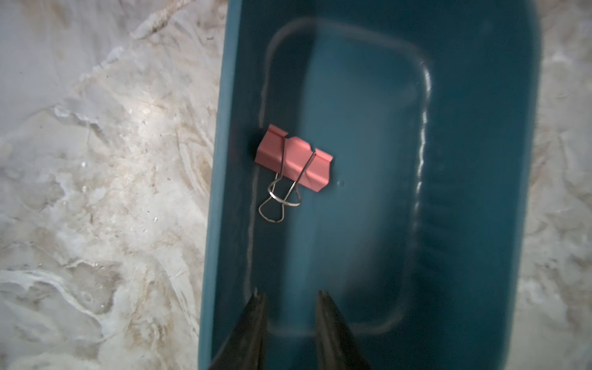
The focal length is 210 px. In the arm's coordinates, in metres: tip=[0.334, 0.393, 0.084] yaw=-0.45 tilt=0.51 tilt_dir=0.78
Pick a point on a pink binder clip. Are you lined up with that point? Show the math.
Pink binder clip: at (286, 156)
Going straight down, the gripper lands at: (277, 257)
Gap right in the picture ≈ 0.004 m
Gap up in the picture ≈ 0.068 m
Picture right, in the arm's axes = (cos(yaw), sin(yaw)) = (cos(-0.45), sin(-0.45)) = (0.900, -0.435)
Picture up, in the arm's axes = (-sin(yaw), cos(yaw)) = (0.435, 0.900)
Move = gap right × picture right + gap up × picture up = 0.004 × (0.900, -0.435) + 0.068 × (0.435, 0.900) = (0.033, 0.059) m
Target = tip + move = (0.334, 0.393) + (0.033, 0.059) = (0.367, 0.452) m
Distance to move = √(0.033² + 0.059²) = 0.068 m
Lined up (within 0.02 m)? 0.068 ≥ 0.02, so no
